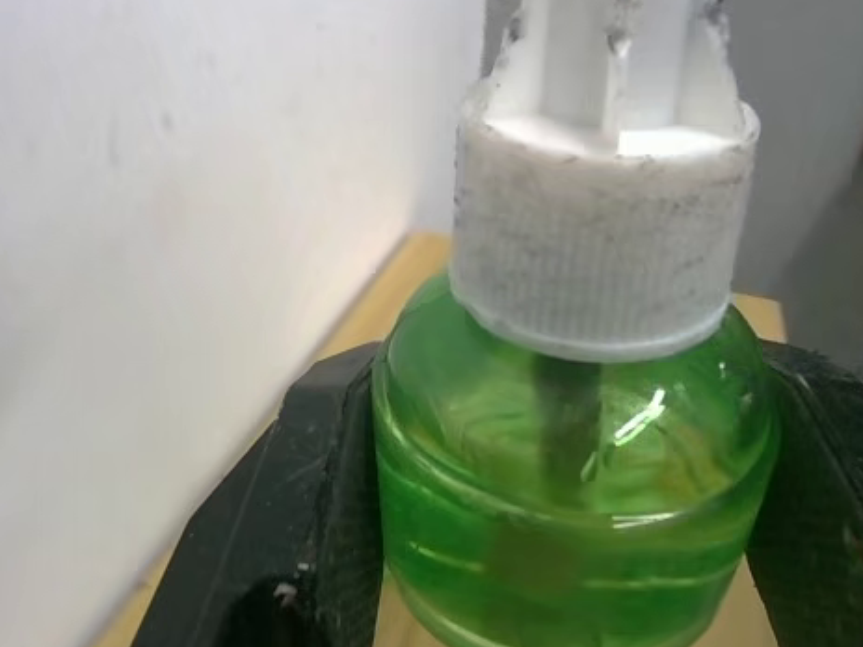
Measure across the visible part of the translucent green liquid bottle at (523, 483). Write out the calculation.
Physical size ~ 3.6 cm
Endpoints: (380, 467), (757, 509)
Apparent size = sqrt((757 - 380)**2 + (509 - 467)**2) = 379 px
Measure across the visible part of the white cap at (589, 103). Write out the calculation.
Physical size ~ 2.2 cm
Endpoints: (473, 96), (753, 115)
Apparent size = sqrt((753 - 473)**2 + (115 - 96)**2) = 281 px
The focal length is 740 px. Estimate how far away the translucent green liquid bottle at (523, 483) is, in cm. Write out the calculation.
Depth = focal length * physical size / apparent size = 740 * 3.6 / 379 = 7.0 cm
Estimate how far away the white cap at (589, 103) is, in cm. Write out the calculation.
Depth = focal length * physical size / apparent size = 740 * 2.2 / 281 = 5.8 cm
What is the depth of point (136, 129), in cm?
25.4
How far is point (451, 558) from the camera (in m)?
0.07
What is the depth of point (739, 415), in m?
0.07
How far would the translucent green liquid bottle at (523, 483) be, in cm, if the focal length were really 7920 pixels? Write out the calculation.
Depth = focal length * physical size / apparent size = 7920 * 3.6 / 379 = 75.2 cm
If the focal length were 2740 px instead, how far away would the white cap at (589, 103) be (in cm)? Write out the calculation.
Depth = focal length * physical size / apparent size = 2740 * 2.2 / 281 = 21.5 cm
